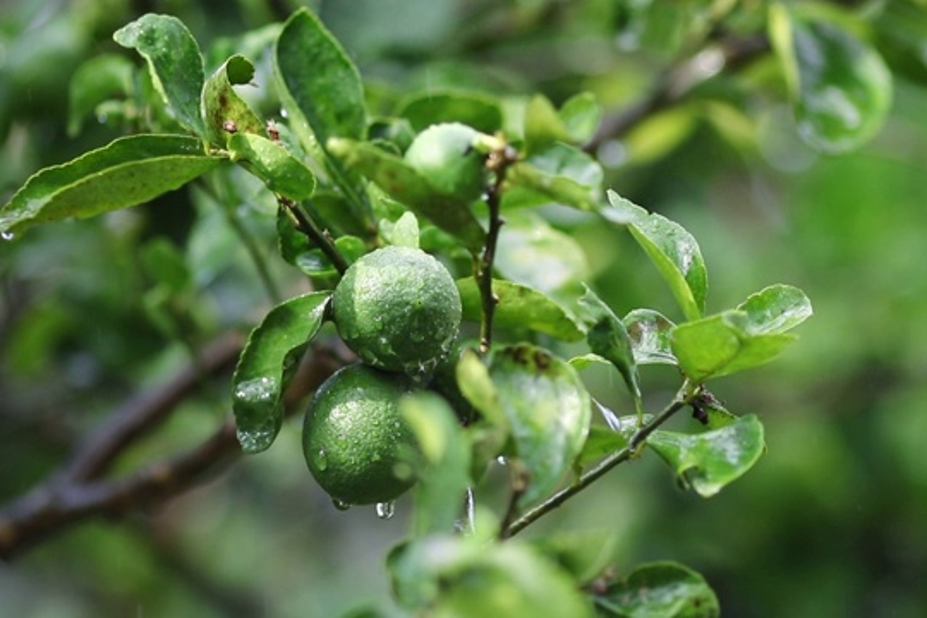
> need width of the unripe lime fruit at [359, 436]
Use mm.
41 millimeters
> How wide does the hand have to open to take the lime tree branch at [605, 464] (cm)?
0.3 centimeters
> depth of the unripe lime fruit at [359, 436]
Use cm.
64.7 centimeters
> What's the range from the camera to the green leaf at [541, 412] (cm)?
59.2 centimeters
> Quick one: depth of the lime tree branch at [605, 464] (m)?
0.636 meters
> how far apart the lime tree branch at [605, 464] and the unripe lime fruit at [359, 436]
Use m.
0.072 meters
